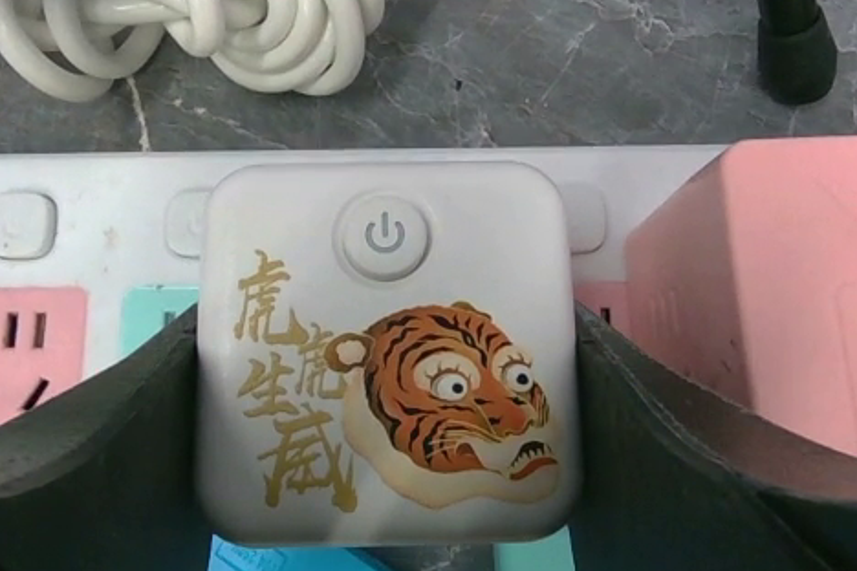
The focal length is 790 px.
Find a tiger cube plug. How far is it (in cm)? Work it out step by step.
Position in the image: (389, 421)
Edge pixels: (384, 165), (390, 544)
Apparent size = √((390 − 384)² + (544 − 165)²) = 379 px
True size ≈ 5.4 cm
Distance = focal length × true size ÷ apparent size = 790 × 5.4 ÷ 379 = 11.3 cm
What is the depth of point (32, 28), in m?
0.187
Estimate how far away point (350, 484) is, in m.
0.109
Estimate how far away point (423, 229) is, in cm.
11.6
